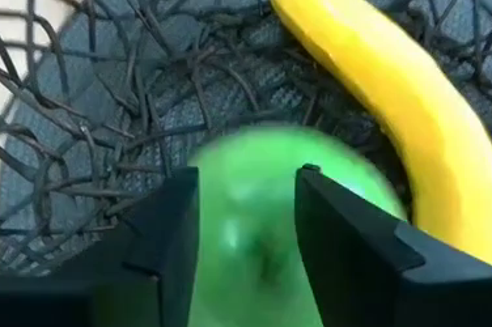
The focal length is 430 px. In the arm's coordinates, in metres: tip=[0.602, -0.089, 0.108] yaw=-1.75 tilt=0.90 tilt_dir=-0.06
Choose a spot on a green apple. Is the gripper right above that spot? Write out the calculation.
Green apple: pixel (258, 199)
Spot straight below the gripper: (259, 199)
Offset right in the image ~ 0.000 m
Offset up in the image ~ 0.001 m
Image right, in the arm's axes = (cos(yaw), sin(yaw)) = (cos(-1.75), sin(-1.75)) = (-0.178, -0.984)
Image up, in the arm's axes = (-sin(yaw), cos(yaw)) = (0.984, -0.178)
Move = offset right * image right + offset up * image up = 0.000 * (-0.178, -0.984) + 0.001 * (0.984, -0.178) = (0.001, 0.000) m
Goal = tip + move = (0.602, -0.089) + (0.001, 0.000) = (0.603, -0.089) m
Distance to move = sqrt(0.001**2 + 0.000**2) = 0.001 m
Lined up (within 0.02 m)? 0.001 < 0.02, so yes
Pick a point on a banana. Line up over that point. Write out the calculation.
Banana: pixel (437, 127)
Spot straight below the gripper: (259, 199)
Offset right in the image ~ 0.064 m
Offset up in the image ~ 0.037 m
Image right, in the arm's axes = (cos(yaw), sin(yaw)) = (cos(-1.75), sin(-1.75)) = (-0.178, -0.984)
Image up, in the arm's axes = (-sin(yaw), cos(yaw)) = (0.984, -0.178)
Move = offset right * image right + offset up * image up = 0.064 * (-0.178, -0.984) + 0.037 * (0.984, -0.178) = (0.025, -0.070) m
Goal = tip + move = (0.602, -0.089) + (0.025, -0.070) = (0.627, -0.159) m
Distance to move = sqrt(0.025**2 + (-0.070)**2) = 0.074 m
Lined up to begin with (within 0.02 m)? 0.074 >= 0.02, so no
